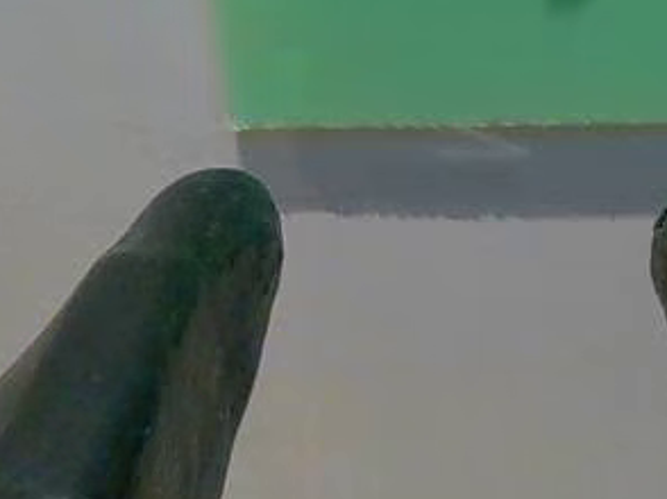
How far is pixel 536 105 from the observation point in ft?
0.994

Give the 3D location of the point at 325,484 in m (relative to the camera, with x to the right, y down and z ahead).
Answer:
(-0.003, 0.117, 0.480)

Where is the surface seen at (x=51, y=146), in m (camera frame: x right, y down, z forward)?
(-0.100, -0.037, 0.334)

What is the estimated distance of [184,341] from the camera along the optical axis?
0.073 metres

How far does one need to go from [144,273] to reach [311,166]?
0.258m

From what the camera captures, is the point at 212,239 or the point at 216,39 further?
the point at 216,39

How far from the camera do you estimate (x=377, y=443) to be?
455 millimetres

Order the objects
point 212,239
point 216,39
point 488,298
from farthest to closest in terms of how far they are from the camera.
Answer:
point 488,298 → point 216,39 → point 212,239

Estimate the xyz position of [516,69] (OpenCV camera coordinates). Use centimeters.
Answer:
(5.9, -5.8, 29.1)

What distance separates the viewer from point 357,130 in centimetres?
32.1

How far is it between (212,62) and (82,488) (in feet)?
0.833

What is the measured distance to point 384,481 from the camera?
0.479 meters

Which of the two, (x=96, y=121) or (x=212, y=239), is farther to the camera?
(x=96, y=121)

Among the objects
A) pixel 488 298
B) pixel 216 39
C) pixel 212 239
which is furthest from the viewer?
pixel 488 298

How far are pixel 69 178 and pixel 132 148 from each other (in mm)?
30

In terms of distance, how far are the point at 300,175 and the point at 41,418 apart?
0.274m

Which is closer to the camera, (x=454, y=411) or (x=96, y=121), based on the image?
(x=96, y=121)

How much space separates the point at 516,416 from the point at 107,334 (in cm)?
38.8

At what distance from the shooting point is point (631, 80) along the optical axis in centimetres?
29.4

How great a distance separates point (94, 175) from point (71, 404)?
287 millimetres

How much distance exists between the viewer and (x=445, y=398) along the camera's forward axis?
0.428m

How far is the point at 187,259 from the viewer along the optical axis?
8.0 centimetres

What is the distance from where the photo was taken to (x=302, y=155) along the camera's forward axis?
12.98 inches
